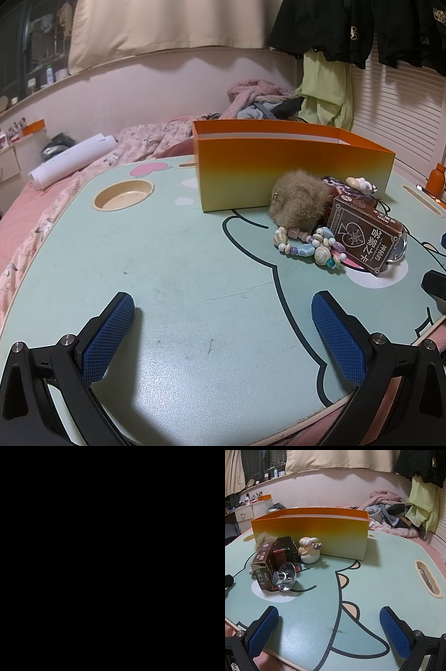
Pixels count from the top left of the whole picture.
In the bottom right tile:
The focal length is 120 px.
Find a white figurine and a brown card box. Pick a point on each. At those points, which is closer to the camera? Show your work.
White figurine: at (310, 552), depth ≈ 17.6 cm
Brown card box: at (264, 569), depth ≈ 12.9 cm
Comparison: 12.9 < 17.6
Closer to the camera: brown card box
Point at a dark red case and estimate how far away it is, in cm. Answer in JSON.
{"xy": [283, 551], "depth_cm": 15.4}
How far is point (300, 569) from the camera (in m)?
0.177
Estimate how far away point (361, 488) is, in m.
1.043
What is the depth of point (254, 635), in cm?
6.5
